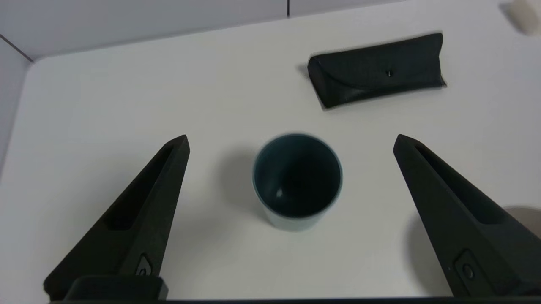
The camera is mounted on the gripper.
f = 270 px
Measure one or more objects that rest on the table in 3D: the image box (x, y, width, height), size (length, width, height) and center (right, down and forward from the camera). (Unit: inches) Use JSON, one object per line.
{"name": "black leather glasses case", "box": [308, 33, 138, 75], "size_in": [6.6, 2.3, 1.6], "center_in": [5.4, -4.0, 13.9]}

